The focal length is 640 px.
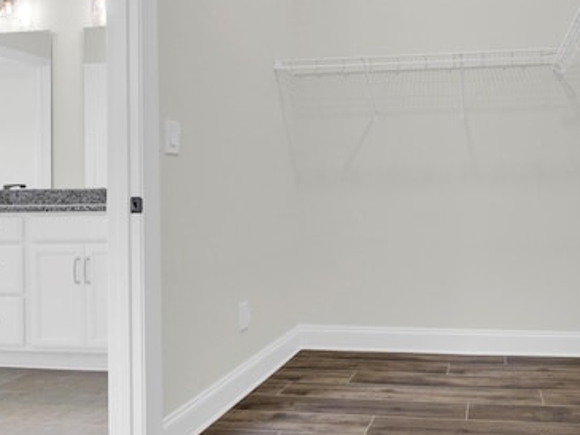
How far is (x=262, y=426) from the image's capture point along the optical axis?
2.39m

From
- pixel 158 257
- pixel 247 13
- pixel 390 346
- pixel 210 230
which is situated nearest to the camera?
pixel 158 257

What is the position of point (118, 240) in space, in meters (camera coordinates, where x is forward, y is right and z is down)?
(2.00, -0.51, 0.07)

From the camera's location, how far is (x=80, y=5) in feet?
13.2

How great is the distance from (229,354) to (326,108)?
1539mm

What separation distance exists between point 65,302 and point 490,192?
225 cm

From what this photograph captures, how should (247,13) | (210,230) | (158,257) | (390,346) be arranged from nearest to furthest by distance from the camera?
(158,257) → (210,230) → (247,13) → (390,346)

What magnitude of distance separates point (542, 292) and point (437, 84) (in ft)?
4.06

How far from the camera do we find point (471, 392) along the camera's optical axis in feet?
8.79

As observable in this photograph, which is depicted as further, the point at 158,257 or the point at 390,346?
the point at 390,346

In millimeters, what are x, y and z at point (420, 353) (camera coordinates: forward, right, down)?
(3402, 703, 732)

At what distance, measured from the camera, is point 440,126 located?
11.1ft

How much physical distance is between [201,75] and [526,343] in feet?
7.03

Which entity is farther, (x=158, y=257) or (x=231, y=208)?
(x=231, y=208)

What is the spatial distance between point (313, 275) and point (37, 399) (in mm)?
1469

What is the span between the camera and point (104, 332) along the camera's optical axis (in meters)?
3.33

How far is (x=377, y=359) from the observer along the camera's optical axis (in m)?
3.32

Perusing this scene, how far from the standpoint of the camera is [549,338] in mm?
3239

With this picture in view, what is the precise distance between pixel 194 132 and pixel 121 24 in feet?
1.58

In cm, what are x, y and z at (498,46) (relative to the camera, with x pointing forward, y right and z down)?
(332, 111, -91)

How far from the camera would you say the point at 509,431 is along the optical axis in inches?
87.2

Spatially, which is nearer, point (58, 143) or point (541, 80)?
point (541, 80)

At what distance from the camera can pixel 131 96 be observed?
1983 mm
